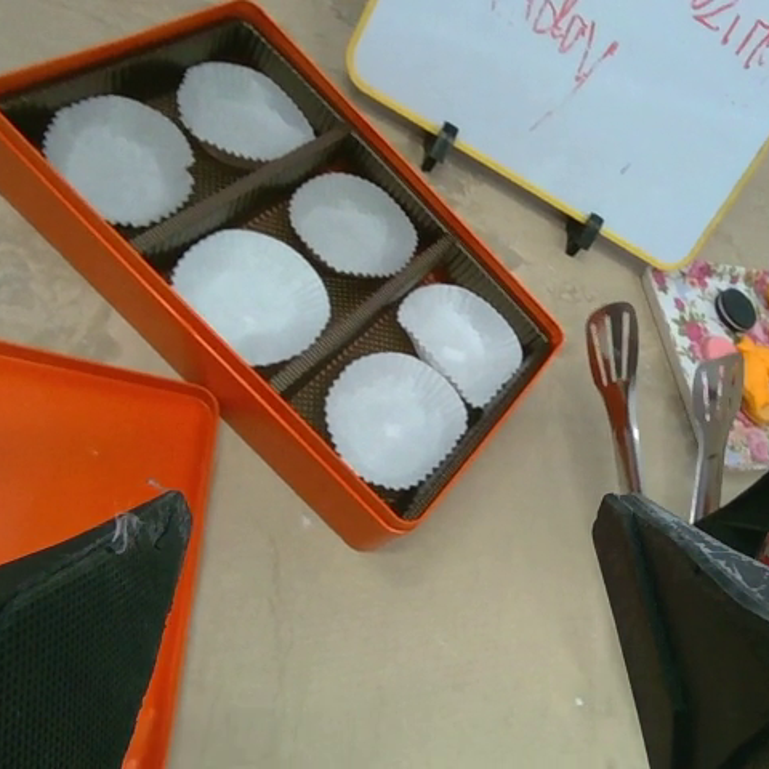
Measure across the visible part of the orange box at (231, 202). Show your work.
Physical size ≈ 32.2 cm
Edges: (83, 52), (476, 451)
Size in pixels = √((476 − 83)² + (451 − 52)²) = 560 px
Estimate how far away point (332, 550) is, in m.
0.397
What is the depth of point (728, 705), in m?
0.096
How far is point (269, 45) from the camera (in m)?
0.465
